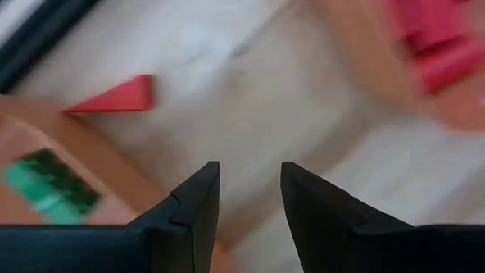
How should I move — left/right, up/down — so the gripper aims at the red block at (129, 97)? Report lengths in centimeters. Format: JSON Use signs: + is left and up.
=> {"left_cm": 7.9, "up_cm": 1.1}
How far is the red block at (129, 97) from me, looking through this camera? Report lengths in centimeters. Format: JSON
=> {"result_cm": 18.6}
